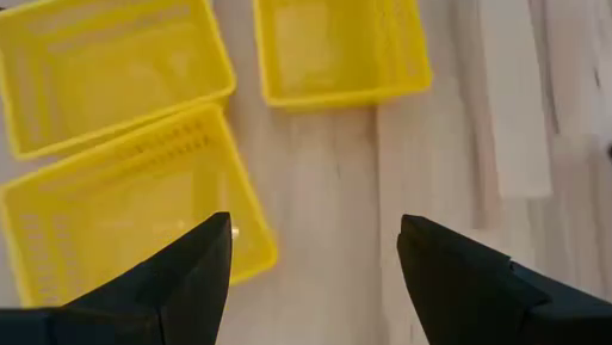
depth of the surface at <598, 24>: 322 mm
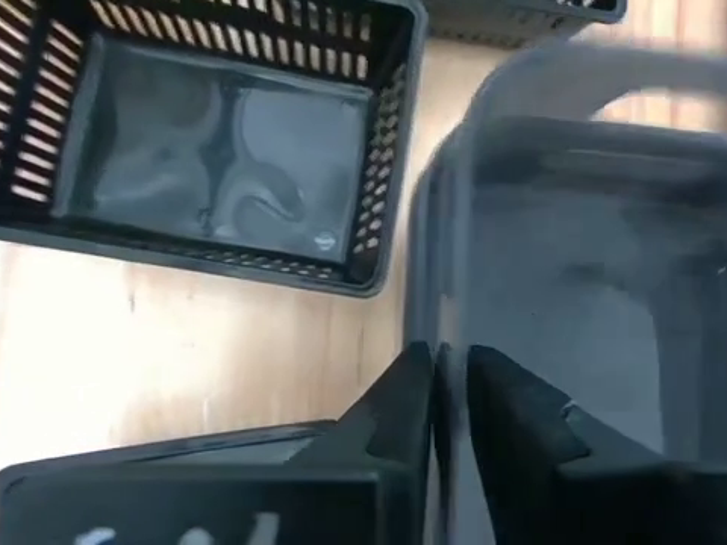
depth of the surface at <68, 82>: 227 mm
